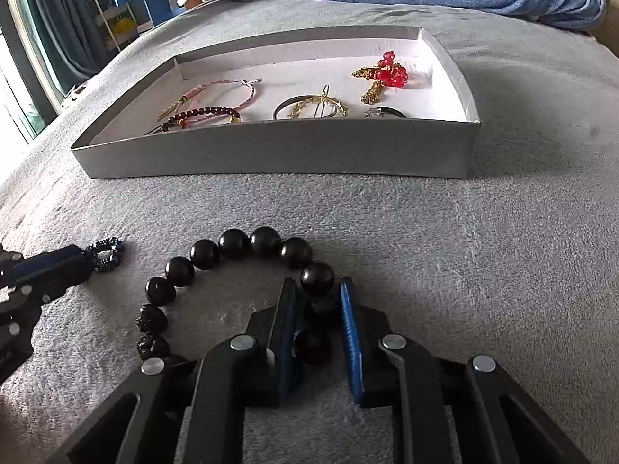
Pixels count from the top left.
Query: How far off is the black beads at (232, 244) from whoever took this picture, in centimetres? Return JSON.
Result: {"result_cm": 12.8}
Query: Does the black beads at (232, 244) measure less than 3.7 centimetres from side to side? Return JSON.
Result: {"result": true}
